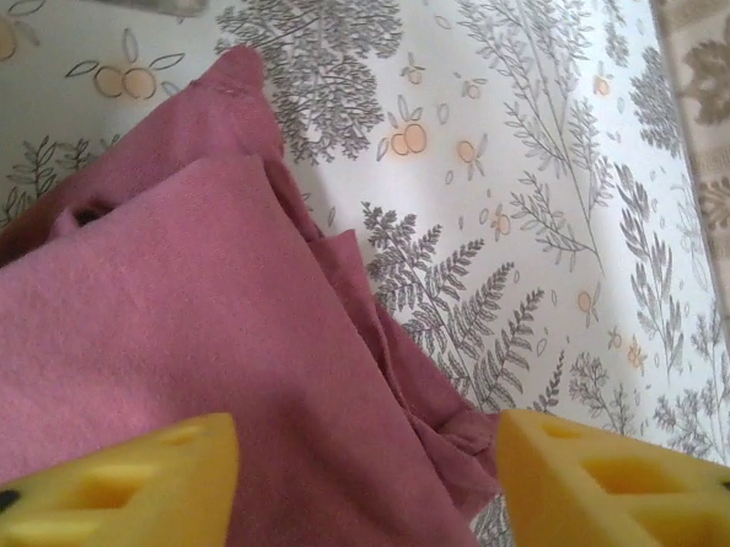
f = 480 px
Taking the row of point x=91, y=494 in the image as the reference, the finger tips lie above it.
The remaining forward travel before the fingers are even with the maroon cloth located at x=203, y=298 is 1.8 cm.
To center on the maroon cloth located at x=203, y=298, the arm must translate left.
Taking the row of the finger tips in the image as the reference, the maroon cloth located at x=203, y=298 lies above it.
